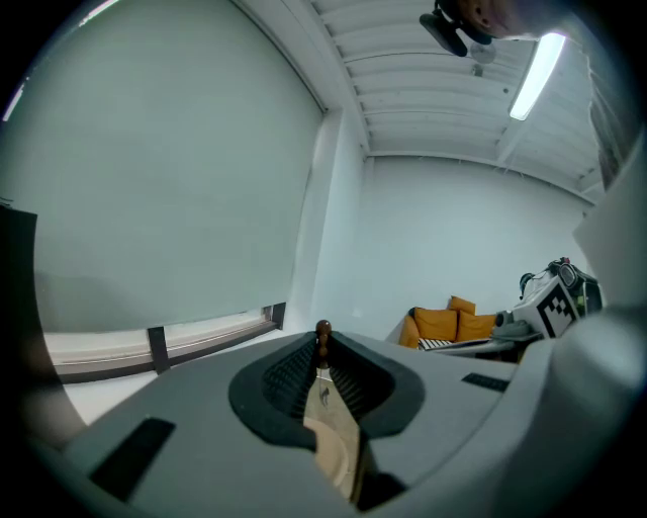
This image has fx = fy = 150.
Is the gap between the camera and the spot at (227, 217) smaller than 100 cm? Yes or no?
Yes
What's the spatial distance between the spot at (193, 262) and the spoon located at (321, 330)?
69.8 cm
Quick one: depth of the spoon located at (321, 330)?
11.2 cm
Would you say the spot at (288, 216) or the spot at (401, 297) is farther from the camera?
The spot at (401, 297)
Is the spot at (302, 249) or is the spot at (385, 214) the farther one from the camera?
The spot at (385, 214)
